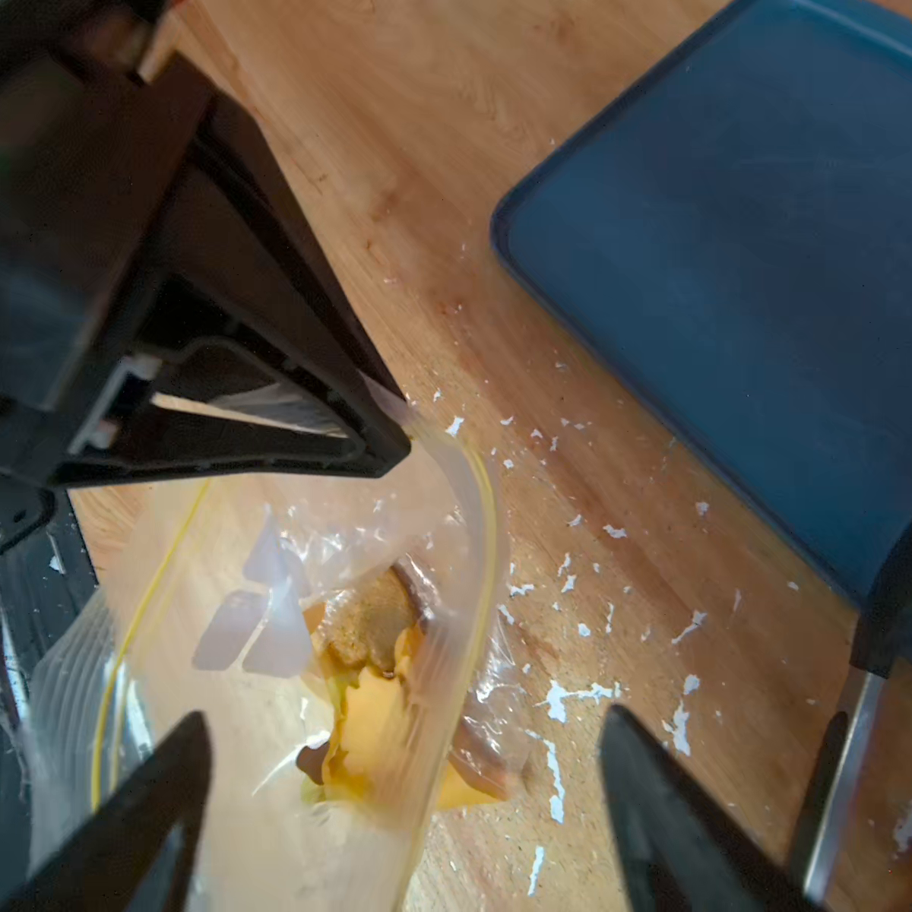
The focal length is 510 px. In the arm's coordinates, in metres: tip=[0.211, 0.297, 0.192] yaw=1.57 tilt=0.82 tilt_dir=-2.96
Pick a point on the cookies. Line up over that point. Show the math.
Cookies: at (365, 623)
Spot straight below the gripper: (479, 675)
Offset right in the picture ≈ -0.059 m
Offset up in the picture ≈ 0.024 m
Picture right, in the arm's axes = (cos(yaw), sin(yaw)) = (cos(1.57), sin(1.57)) = (0.001, 1.000)
Picture up, in the arm's axes = (-sin(yaw), cos(yaw)) = (-1.000, 0.001)
Move = offset right · picture right + offset up · picture up = -0.059 · (0.001, 1.000) + 0.024 · (-1.000, 0.001) = (-0.024, -0.059) m
New position = tip + move = (0.211, 0.297) + (-0.024, -0.059) = (0.187, 0.238) m
Length of the move = √((-0.024)² + (-0.059)²) = 0.064 m
Lined up to begin with (within 0.02 m)? 0.064 ≥ 0.02, so no
